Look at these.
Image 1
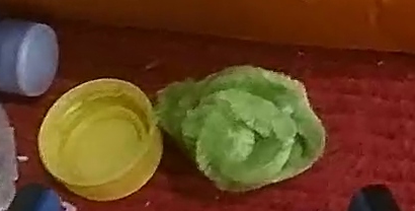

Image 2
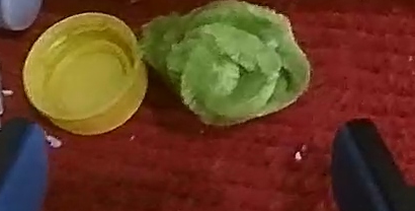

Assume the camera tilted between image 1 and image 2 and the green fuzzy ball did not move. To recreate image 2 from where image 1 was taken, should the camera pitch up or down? down
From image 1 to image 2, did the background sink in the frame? no
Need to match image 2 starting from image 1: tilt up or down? down
